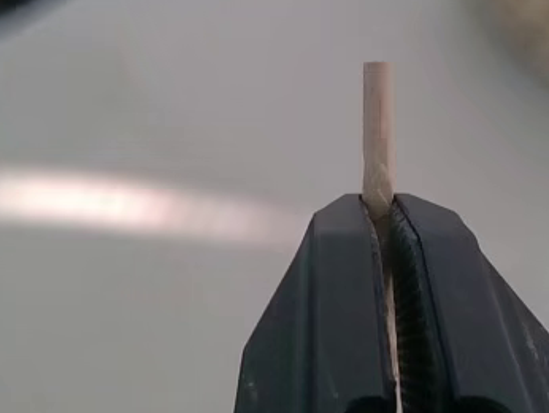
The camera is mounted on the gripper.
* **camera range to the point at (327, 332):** 6.5cm
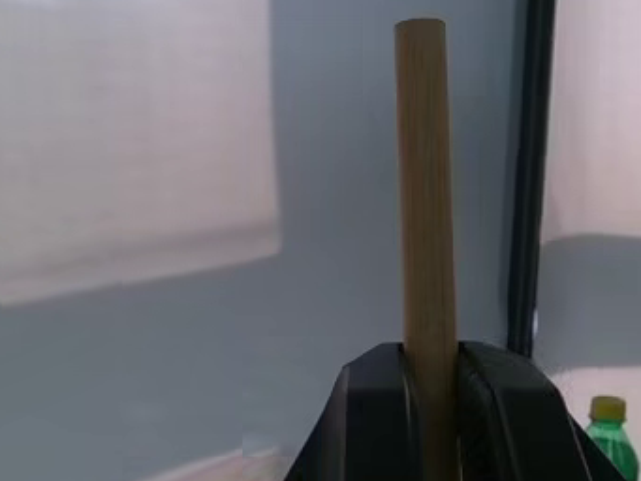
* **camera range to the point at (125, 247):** 62.2cm
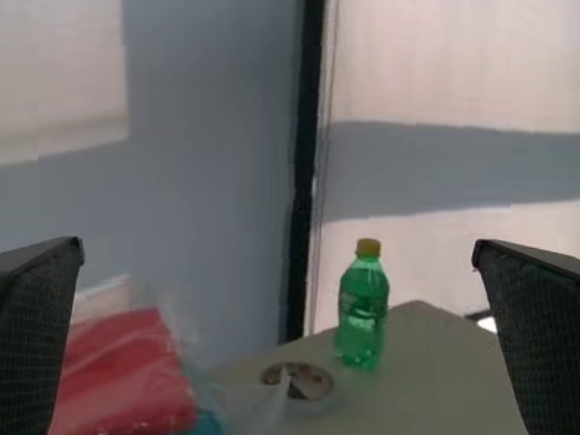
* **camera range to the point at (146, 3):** 74.5cm
